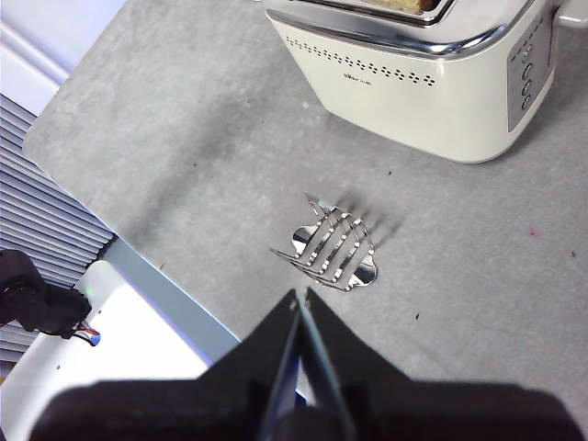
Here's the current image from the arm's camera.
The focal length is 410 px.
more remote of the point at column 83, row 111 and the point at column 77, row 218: point at column 77, row 218
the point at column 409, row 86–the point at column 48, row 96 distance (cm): 133.7
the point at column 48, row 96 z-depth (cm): 130.8
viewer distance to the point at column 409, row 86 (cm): 34.6
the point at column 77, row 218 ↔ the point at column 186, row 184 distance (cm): 115.1
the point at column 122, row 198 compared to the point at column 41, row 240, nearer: point at column 122, row 198
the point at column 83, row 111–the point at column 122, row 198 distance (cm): 25.7
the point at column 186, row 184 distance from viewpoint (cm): 60.2
